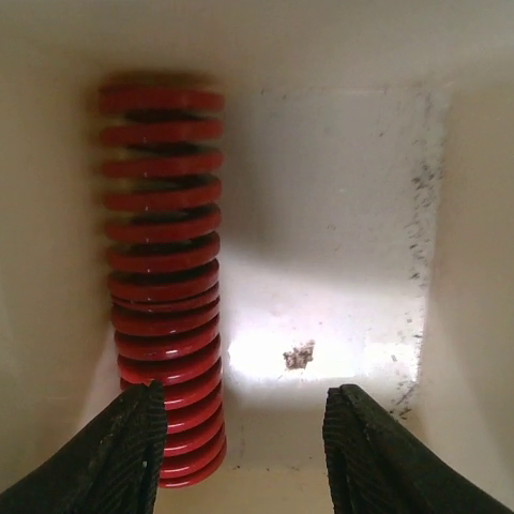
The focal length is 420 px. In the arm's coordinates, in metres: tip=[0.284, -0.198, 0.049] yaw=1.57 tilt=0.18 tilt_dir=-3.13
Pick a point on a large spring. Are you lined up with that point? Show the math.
Large spring: at (163, 268)
Spot straight below the gripper: (250, 325)
Error right in the image: about -0.022 m
Error up in the image: about 0.029 m
Image right, in the arm's axes = (cos(yaw), sin(yaw)) = (cos(1.57), sin(1.57)) = (0.001, 1.000)
Image up, in the arm's axes = (-sin(yaw), cos(yaw)) = (-1.000, 0.001)
Move = error right * image right + error up * image up = -0.022 * (0.001, 1.000) + 0.029 * (-1.000, 0.001) = (-0.029, -0.022) m
Target = tip + move = (0.284, -0.198) + (-0.029, -0.022) = (0.255, -0.220) m
Distance to move = sqrt((-0.029)^2 + (-0.022)^2) = 0.036 m
Lined up (within 0.02 m)? 0.036 >= 0.02, so no
